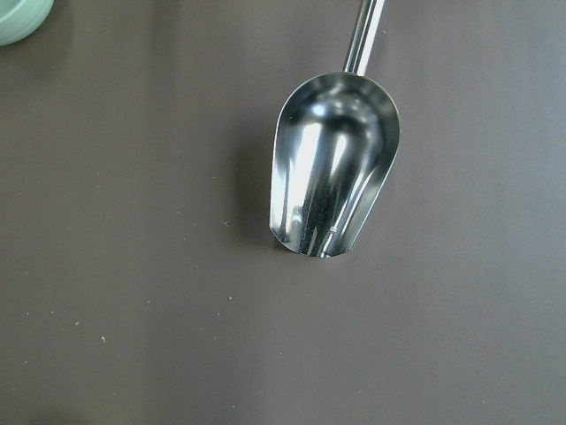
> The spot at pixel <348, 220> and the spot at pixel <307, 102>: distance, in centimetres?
10.1
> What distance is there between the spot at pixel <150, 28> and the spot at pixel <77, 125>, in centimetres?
11.4
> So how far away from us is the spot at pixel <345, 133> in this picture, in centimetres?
33.6
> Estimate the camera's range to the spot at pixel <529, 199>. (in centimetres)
34.5
